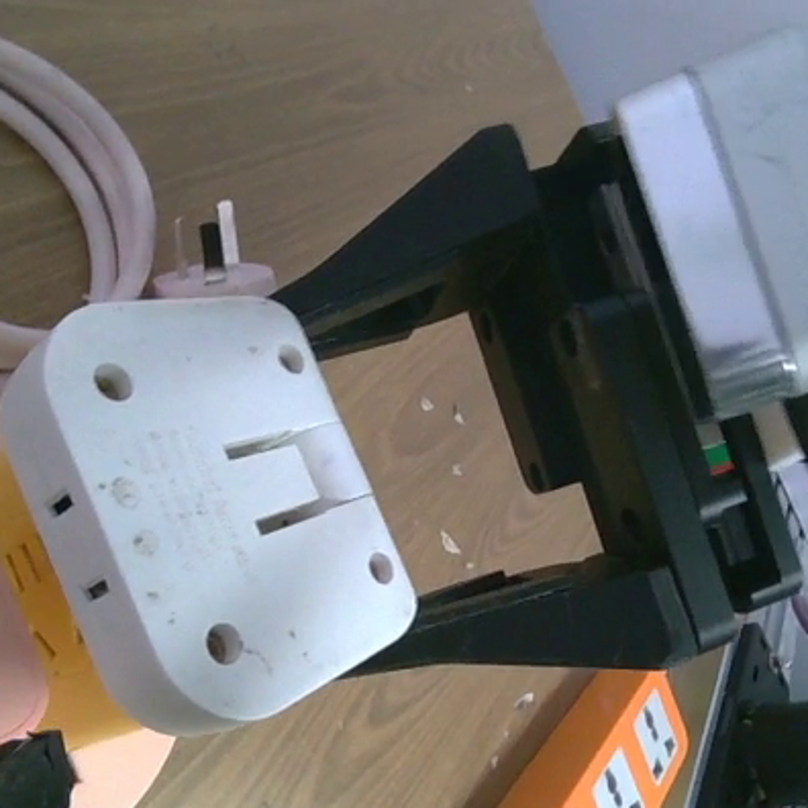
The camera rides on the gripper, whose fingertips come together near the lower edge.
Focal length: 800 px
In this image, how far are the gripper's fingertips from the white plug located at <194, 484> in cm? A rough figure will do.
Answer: 5
